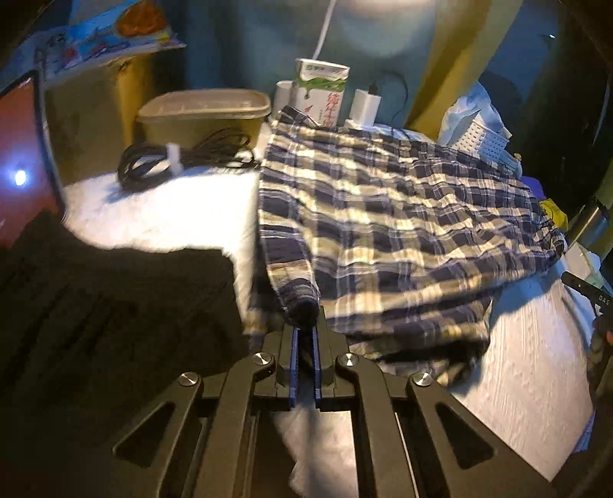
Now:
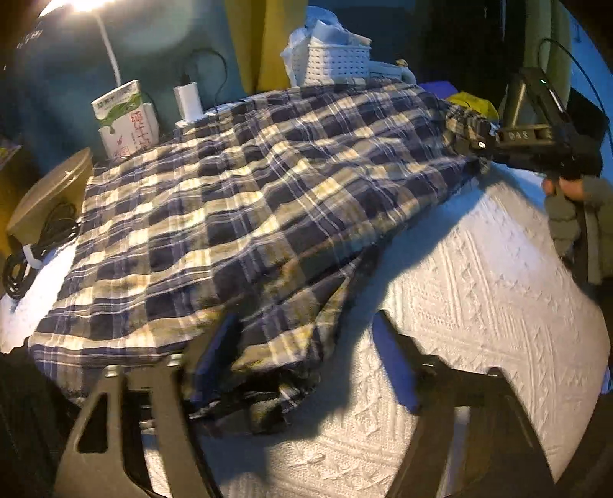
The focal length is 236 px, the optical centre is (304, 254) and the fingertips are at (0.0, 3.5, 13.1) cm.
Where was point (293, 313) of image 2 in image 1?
[476, 311]
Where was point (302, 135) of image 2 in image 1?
[460, 194]
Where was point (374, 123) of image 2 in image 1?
[501, 208]
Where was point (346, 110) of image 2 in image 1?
[489, 190]
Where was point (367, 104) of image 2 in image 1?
[501, 191]
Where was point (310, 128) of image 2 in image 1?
[465, 191]
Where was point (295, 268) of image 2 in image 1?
[479, 282]
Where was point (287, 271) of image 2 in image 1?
[476, 282]
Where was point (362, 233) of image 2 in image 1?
[503, 277]
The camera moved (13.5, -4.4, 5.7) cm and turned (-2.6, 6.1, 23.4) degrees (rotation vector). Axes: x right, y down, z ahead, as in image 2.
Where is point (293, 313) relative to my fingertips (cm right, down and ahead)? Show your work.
Match in image 1: (476, 311)
Lens distortion: too large to triangulate
Depth by eye ≈ 10.9 cm
Right of the camera = (x − centre x) × depth ÷ focal length = (293 − 304) × 10.9 ÷ 236 = -0.5 cm
Down from the camera = (y − centre y) × depth ÷ focal length = (313 − 254) × 10.9 ÷ 236 = 2.7 cm
From the fingertips = (right, down, depth) − fingertips = (-0.5, 2.7, 10.9) − (0.0, 3.5, 13.1) = (-0.5, -0.8, -2.2) cm
Between the fingers? maybe
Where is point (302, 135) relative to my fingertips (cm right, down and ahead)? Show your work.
Match in image 1: (460, 194)
Lens distortion: too large to triangulate
Depth by eye ≈ 20.3 cm
Right of the camera ≈ -0.2 cm
Down from the camera ≈ -11.2 cm
From the fingertips = (right, down, depth) − fingertips = (-0.2, -11.2, 20.3) − (0.0, 3.5, 13.1) = (-0.2, -14.7, 7.2) cm
Between the fingers? no
